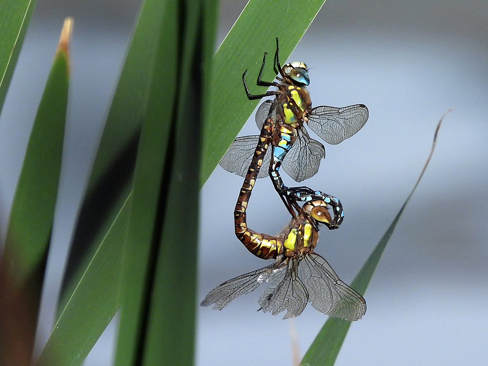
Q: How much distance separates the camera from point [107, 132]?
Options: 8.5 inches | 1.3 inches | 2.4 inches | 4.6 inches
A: 4.6 inches
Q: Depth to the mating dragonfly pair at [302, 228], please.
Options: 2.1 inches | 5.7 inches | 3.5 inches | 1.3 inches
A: 5.7 inches
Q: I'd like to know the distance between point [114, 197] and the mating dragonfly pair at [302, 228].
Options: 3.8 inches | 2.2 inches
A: 2.2 inches
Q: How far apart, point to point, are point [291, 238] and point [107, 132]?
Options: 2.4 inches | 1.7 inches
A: 2.4 inches
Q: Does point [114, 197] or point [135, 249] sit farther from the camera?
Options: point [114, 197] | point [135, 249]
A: point [114, 197]
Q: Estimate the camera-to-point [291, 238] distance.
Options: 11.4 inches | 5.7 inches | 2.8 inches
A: 5.7 inches
